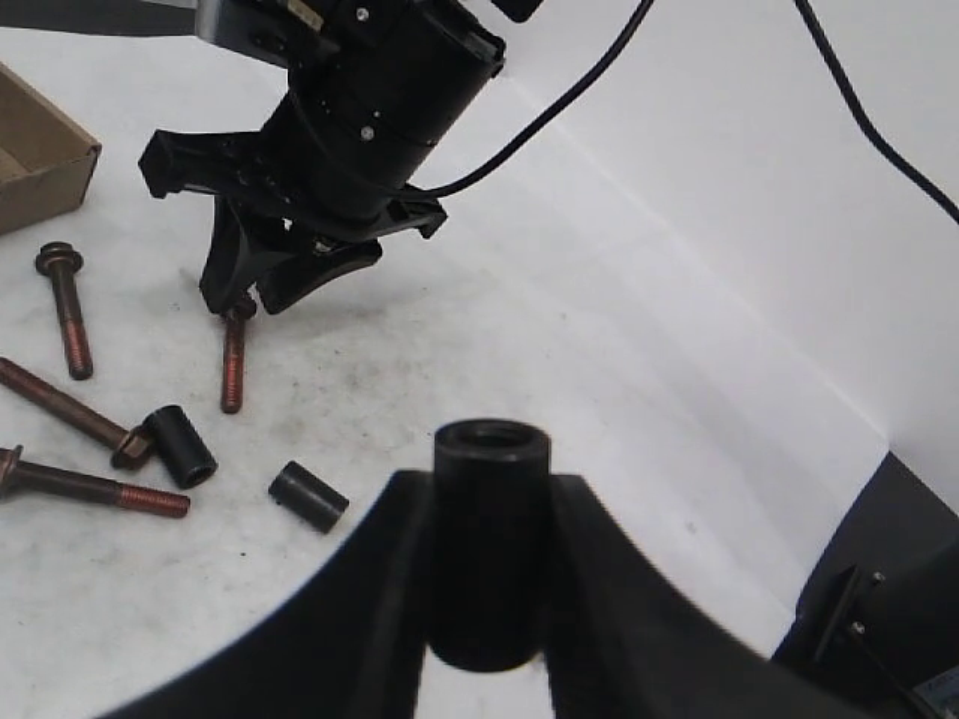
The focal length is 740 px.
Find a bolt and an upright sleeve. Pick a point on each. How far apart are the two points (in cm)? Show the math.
Bolt: at (233, 360), depth ≈ 36.5 cm
Upright sleeve: at (490, 547), depth ≈ 10.3 cm
Difference across the image ≈ 12.4 cm
Depth difference = 36.5 - 10.3 = 26.2 cm
Straight-line distance = sqrt(difference across the image^2 + depth difference^2) = sqrt(12.4^2 + 26.2^2) = 29.0 cm
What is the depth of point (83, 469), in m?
0.298
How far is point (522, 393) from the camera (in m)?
0.476
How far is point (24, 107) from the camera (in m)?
0.381
